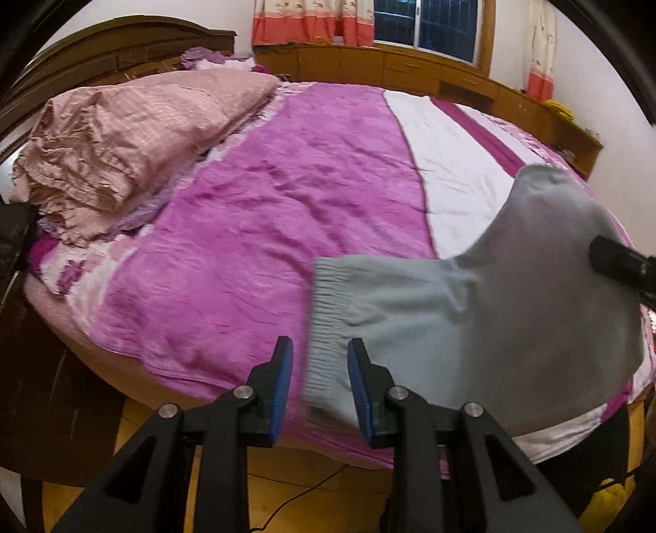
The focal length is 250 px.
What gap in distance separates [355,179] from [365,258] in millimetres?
233

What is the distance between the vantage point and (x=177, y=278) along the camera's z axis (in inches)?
9.23

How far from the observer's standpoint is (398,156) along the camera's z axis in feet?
1.543

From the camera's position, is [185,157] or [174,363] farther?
[185,157]

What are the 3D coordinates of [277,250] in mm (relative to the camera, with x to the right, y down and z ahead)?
(-44, -33, 275)

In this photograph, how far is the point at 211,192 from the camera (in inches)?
13.58

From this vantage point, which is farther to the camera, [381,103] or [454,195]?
[381,103]

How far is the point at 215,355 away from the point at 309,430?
9.8cm

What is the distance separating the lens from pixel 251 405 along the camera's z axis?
7.3 cm

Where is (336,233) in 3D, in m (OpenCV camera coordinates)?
(0.023, -0.054, 0.291)

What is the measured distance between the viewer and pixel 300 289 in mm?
250

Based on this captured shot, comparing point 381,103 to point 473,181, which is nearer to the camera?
point 473,181

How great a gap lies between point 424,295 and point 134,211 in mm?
426

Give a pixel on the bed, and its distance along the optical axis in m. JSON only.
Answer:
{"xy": [267, 246], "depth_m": 0.282}

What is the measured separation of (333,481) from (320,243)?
559 mm

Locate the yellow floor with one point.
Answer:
[287,504]

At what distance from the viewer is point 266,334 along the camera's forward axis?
20.5 cm

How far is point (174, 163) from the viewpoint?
1.293 ft

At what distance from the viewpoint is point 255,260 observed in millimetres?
274

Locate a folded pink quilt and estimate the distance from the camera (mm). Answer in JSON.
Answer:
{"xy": [123, 144], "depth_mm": 278}
